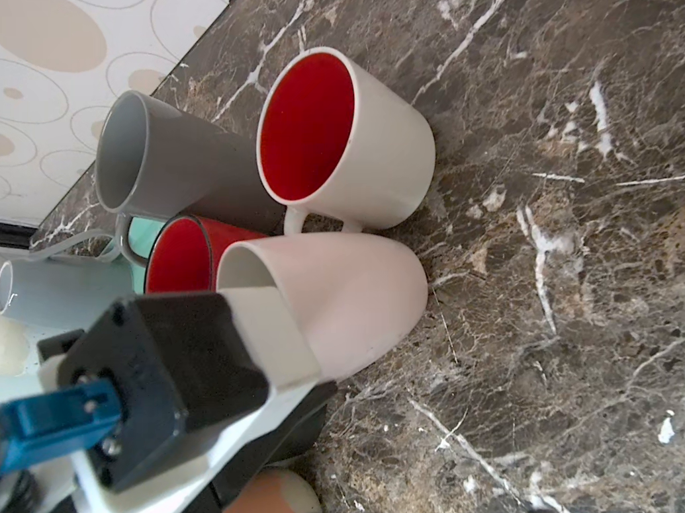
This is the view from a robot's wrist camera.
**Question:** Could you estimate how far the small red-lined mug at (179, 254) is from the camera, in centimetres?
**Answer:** 36.6

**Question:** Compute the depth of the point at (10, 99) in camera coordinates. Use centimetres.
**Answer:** 65.2

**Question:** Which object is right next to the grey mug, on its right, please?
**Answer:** A white mug with a red interior is next to it.

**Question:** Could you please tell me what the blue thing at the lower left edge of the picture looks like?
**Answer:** It is a blue piece attached to the black and white gripper mechanism.

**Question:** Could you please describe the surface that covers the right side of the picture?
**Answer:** It is a dark brown marbled surface with white veins.

